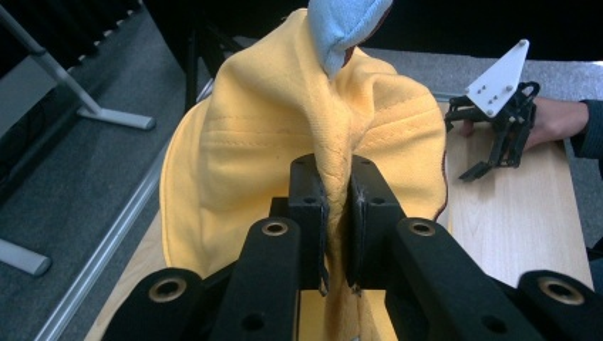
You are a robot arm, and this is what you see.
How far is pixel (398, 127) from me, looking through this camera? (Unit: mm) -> Pixel (398, 127) appears at a camera distance of 140 mm.
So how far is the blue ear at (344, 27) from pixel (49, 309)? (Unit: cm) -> Straight-line distance, the blue ear at (344, 27) to pixel (49, 309): 144.3 cm.
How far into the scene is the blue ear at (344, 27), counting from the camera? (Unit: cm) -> The distance between the lens and the blue ear at (344, 27) is 8.8 cm.
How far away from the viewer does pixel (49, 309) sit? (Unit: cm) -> From the lens, pixel (49, 309) is about 108.1 cm away.
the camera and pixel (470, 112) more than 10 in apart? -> Yes.
